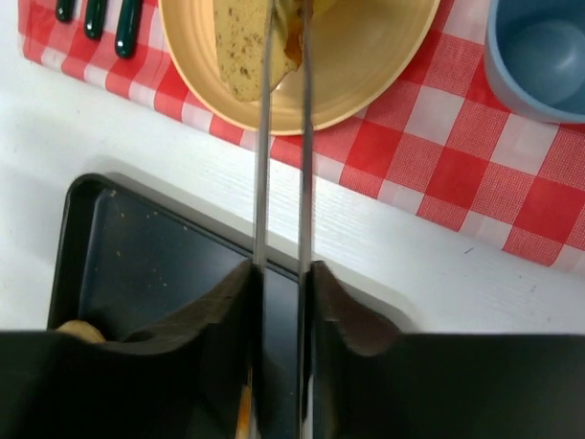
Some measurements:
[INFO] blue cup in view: 1.
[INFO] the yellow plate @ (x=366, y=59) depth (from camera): 9.6 inches.
